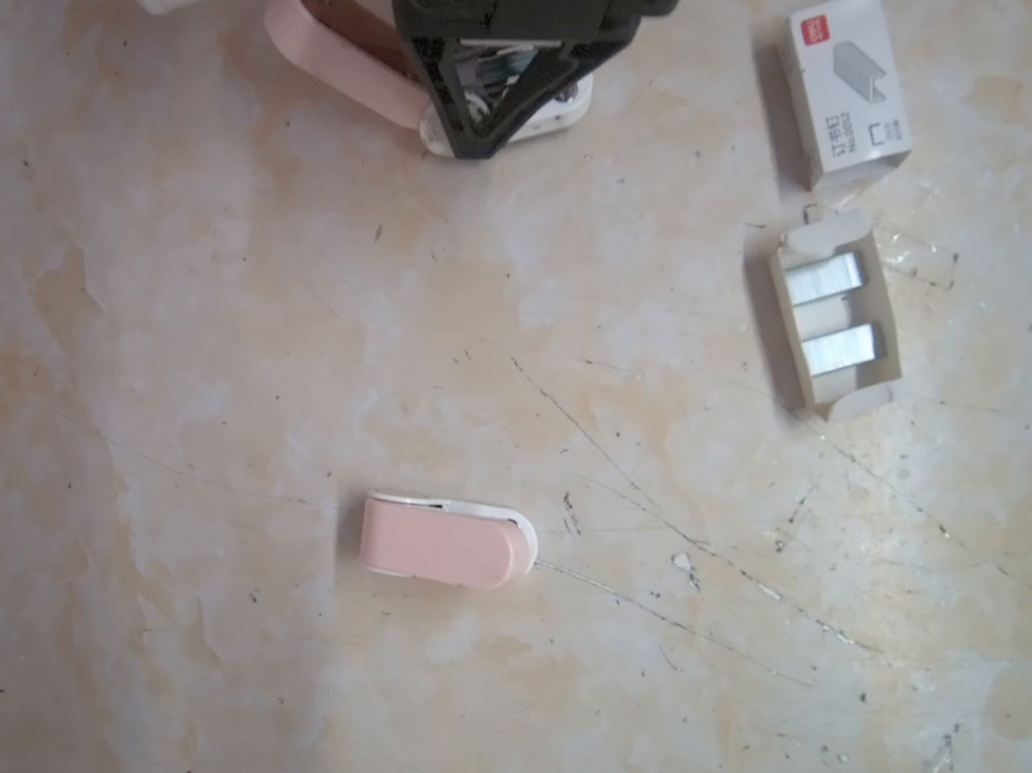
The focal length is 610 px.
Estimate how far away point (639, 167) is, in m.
0.233
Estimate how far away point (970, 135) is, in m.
0.219
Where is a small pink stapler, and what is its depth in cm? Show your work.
Pixel: (465, 543)
Edges: (362, 528), (536, 555)
Size in pixels = sqrt((536 - 362)^2 + (555 - 528)^2) = 176 px
Real size: about 6.3 cm
Distance from the camera = focal length * real size / size in pixels = 610 * 6.3 / 176 = 21.8 cm
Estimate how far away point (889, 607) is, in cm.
22.3
